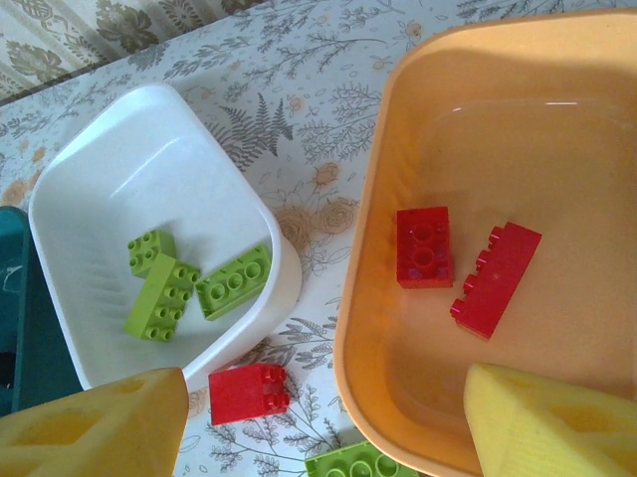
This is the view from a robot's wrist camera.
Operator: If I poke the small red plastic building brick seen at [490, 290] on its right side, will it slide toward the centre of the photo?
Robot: yes
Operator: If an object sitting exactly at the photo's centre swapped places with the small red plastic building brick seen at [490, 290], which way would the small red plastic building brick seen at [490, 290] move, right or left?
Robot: left
